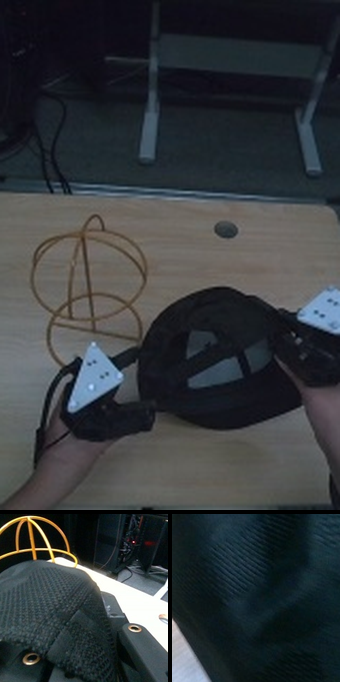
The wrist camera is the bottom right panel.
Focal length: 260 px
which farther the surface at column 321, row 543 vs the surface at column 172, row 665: The surface at column 172, row 665
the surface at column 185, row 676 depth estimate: 0.241 meters
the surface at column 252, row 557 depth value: 0.083 meters
